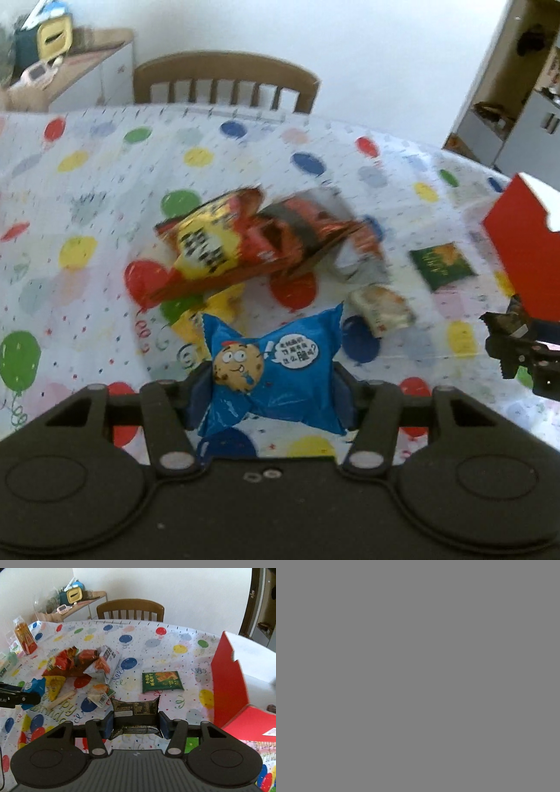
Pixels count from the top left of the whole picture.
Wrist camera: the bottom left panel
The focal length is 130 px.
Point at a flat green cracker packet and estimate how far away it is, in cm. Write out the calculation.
Location: (162, 681)
Edges: (142, 682), (180, 680)
Size in pixels = √((180 − 142)² + (682 − 680)²) = 38 px
Real size ≈ 8.3 cm
Distance = focal length × real size / size in pixels = 130 × 8.3 / 38 = 28.4 cm
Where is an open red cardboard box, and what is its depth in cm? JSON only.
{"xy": [227, 681], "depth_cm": 18.5}
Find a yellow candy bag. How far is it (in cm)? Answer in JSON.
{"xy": [54, 686], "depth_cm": 26.0}
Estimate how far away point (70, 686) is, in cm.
28.2
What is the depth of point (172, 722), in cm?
9.4
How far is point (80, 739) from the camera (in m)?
0.198
